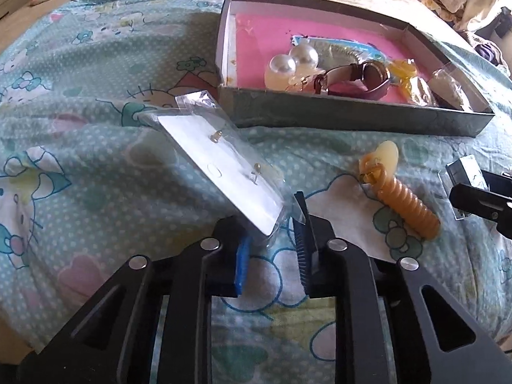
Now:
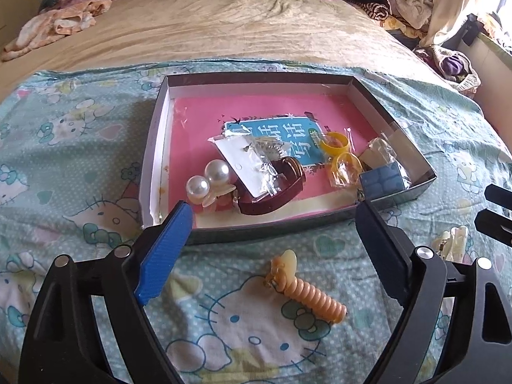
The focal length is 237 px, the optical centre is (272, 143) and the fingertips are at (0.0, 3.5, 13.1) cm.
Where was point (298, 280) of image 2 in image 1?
[396, 179]
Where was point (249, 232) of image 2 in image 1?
[340, 119]
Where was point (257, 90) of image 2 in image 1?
[320, 17]
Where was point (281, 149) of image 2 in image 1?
[359, 56]
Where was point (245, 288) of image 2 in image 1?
[333, 189]
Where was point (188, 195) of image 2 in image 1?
[269, 75]
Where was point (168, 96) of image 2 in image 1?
[230, 10]
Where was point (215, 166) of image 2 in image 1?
[302, 50]
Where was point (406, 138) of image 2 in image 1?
[465, 76]
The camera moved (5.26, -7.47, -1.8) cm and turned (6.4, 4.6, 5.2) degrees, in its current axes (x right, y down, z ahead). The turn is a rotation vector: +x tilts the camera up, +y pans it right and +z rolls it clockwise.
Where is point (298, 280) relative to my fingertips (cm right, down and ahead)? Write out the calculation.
In image 1: (396, 179)
Lens distortion: too large to triangulate
Depth ≈ 16.3 cm
Right of the camera ≈ 2.1 cm
Down from the camera ≈ 10.8 cm
From the fingertips = (right, down, depth) - fingertips = (2.1, 10.8, 16.3) - (0.0, 3.5, 13.1) = (2.1, 7.3, 3.2) cm
Between the fingers? no
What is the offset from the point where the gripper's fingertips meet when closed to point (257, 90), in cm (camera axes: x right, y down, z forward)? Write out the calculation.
In image 1: (320, 17)
Lens distortion: too large to triangulate
Depth ≈ 34.8 cm
Right of the camera = (x - centre x) * depth / focal length = (257 - 272) * 34.8 / 237 = -2.2 cm
Down from the camera = (y - centre y) * depth / focal length = (90 - 143) * 34.8 / 237 = -7.8 cm
From the fingertips = (right, down, depth) - fingertips = (-2.2, -7.8, 34.8) - (0.0, 3.5, 13.1) = (-2.2, -11.3, 21.7) cm
Between the fingers? no
